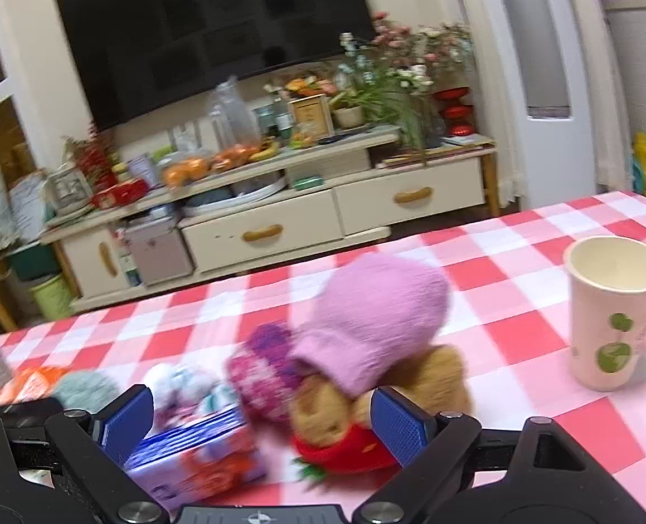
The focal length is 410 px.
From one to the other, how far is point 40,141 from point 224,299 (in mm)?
1441

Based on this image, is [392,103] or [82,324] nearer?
[82,324]

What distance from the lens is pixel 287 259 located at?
4.241 ft

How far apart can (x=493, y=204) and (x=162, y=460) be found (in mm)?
1278

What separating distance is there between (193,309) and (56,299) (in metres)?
1.265

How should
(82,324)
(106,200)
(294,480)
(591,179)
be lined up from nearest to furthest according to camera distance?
(294,480), (82,324), (591,179), (106,200)

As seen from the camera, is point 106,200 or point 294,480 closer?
point 294,480

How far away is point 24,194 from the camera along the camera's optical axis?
1356 millimetres

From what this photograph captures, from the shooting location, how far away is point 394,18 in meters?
1.248

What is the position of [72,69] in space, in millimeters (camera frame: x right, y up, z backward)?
(-902, 752, -1242)

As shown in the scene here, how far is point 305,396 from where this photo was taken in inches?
7.78

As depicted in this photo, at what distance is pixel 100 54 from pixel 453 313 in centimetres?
146.5

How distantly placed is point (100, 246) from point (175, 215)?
30.3cm

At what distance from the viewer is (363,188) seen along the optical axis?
1.225 metres

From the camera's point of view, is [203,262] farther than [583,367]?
Yes

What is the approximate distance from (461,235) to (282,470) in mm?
322

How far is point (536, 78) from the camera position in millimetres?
1015

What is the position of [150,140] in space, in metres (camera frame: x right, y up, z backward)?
(-0.606, 0.449, -1.374)

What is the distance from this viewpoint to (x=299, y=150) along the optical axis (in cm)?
121.6

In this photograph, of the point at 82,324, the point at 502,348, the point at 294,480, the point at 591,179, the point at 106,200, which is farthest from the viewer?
the point at 106,200

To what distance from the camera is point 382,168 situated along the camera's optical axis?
3.998 feet

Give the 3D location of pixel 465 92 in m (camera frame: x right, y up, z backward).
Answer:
(0.499, 0.577, -1.289)

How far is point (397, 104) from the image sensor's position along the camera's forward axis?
1220 millimetres
